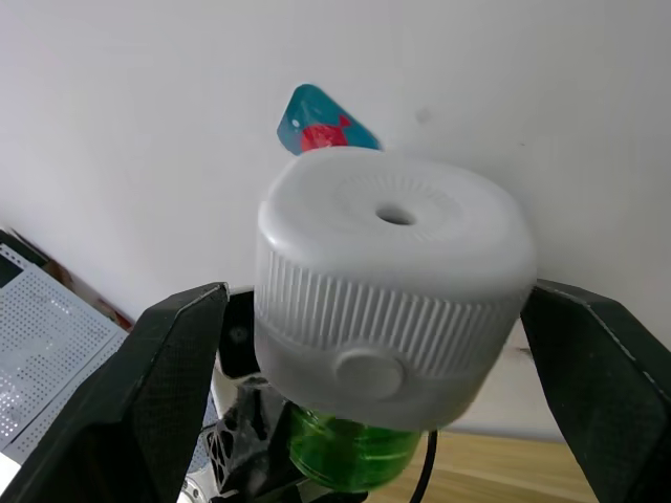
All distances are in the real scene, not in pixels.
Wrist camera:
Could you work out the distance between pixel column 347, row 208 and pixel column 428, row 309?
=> 2.6 centimetres
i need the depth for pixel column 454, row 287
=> 6.9 centimetres
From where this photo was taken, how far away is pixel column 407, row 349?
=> 7.1 centimetres
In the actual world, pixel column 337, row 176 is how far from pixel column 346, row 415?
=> 5.1 centimetres
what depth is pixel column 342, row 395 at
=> 7.8 centimetres
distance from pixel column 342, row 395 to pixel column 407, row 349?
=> 1.7 centimetres
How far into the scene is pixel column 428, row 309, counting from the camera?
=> 6.9 centimetres
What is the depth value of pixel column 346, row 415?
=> 8.5 centimetres
